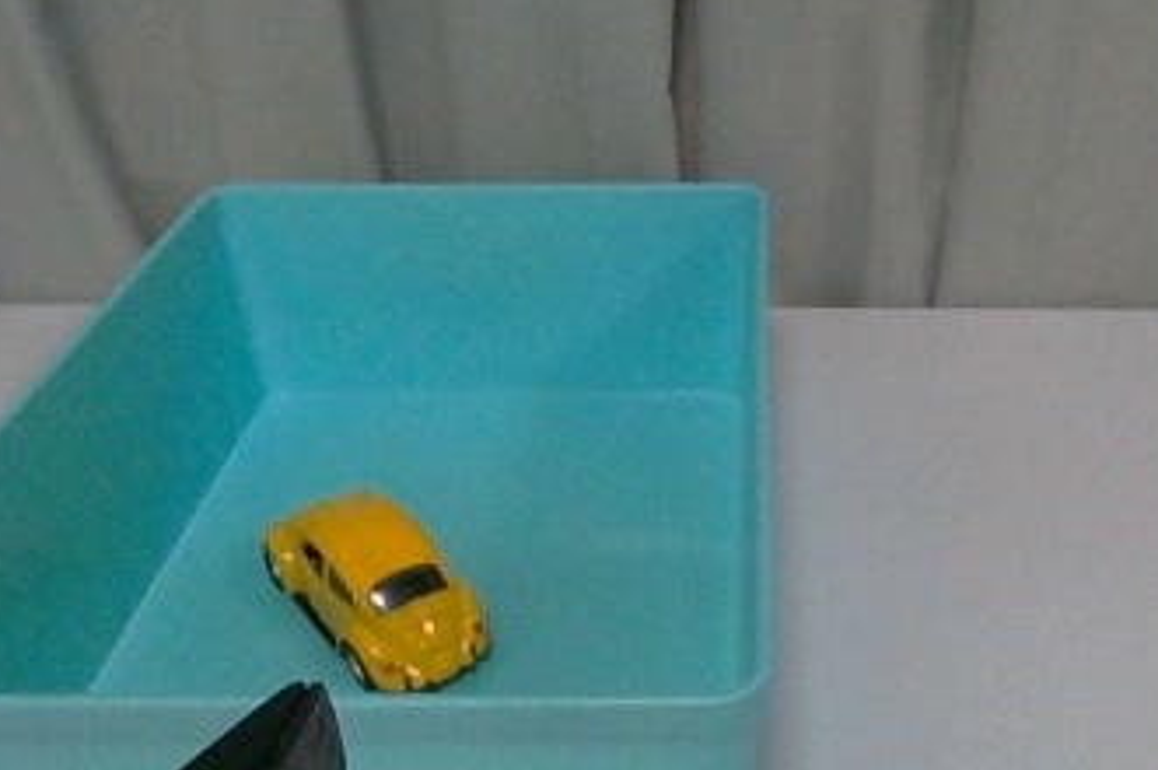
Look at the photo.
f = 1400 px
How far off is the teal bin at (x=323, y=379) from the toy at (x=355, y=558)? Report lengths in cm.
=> Approximately 20.3 centimeters.
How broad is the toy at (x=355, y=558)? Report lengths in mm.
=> Approximately 49 millimeters.
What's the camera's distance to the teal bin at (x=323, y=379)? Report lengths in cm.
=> Approximately 62.1 centimeters.
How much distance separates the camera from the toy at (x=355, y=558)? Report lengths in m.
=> Approximately 0.439 meters.
